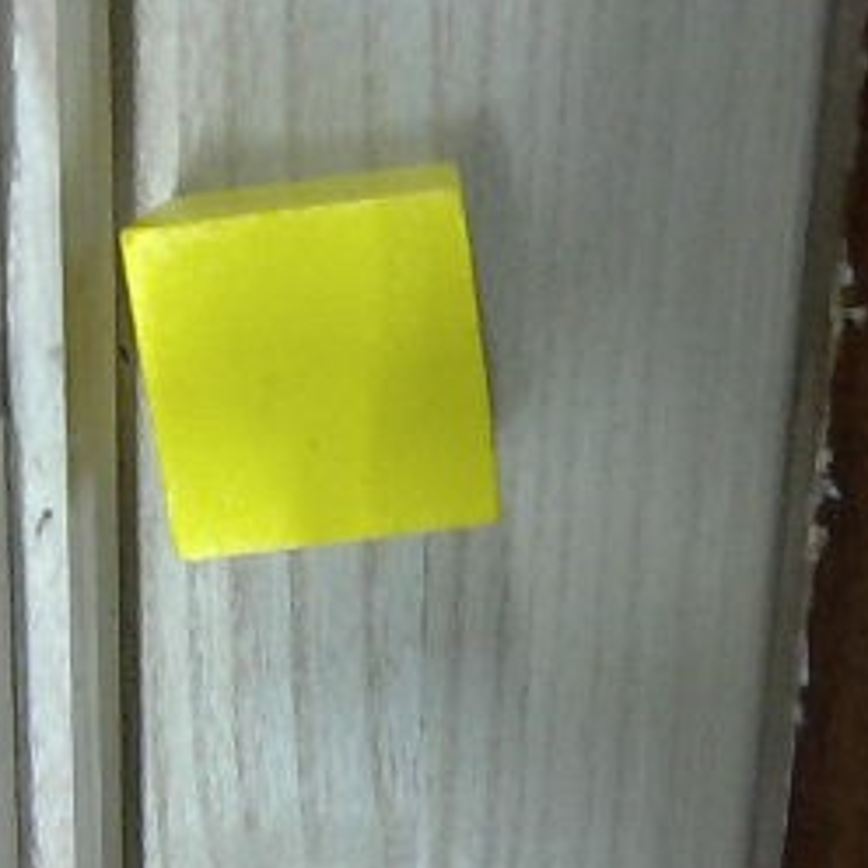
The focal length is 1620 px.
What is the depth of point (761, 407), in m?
0.29
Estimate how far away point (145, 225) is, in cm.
23.1
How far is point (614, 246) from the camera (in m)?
0.28
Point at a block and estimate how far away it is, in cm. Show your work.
Position in the image: (309, 327)
Edge pixels: (145, 384), (482, 342)
Apparent size = √((482 − 145)² + (384 − 342)²) = 340 px
Real size ≈ 4.9 cm
Distance = focal length × real size ÷ apparent size = 1620 × 4.9 ÷ 340 = 23.3 cm
